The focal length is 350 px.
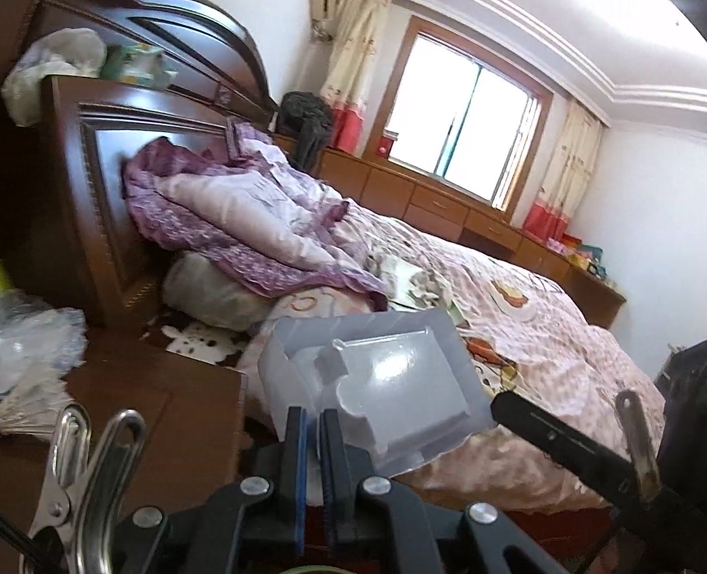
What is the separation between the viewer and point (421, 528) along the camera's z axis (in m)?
0.059

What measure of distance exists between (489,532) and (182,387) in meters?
0.304

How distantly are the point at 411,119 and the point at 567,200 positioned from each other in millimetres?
1802

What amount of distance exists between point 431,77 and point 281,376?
3.456m

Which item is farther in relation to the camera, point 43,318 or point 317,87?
point 317,87

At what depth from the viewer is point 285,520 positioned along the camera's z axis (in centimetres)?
6.6

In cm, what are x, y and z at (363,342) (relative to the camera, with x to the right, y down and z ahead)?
(0.5, 2.6, 16.2)

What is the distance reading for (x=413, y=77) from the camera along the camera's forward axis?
109.49 inches

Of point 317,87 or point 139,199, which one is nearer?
point 139,199

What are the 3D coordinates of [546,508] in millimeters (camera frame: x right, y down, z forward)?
(374, 382, 462)

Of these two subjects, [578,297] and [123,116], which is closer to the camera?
[123,116]

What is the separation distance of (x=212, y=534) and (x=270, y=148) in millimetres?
1423

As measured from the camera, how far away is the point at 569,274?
269.4 cm

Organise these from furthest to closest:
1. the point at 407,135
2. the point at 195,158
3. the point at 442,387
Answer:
the point at 407,135
the point at 195,158
the point at 442,387

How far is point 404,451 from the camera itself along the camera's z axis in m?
0.128

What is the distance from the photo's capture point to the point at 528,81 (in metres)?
2.744

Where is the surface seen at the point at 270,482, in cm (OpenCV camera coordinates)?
(-2.0, 5.0, 7.5)

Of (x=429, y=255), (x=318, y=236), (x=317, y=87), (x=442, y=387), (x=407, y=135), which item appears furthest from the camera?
(x=407, y=135)

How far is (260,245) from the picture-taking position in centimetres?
50.1

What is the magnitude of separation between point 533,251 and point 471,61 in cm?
193.6

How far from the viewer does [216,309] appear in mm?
463

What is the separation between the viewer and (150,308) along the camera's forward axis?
0.420 meters

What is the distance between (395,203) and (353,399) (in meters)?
2.735
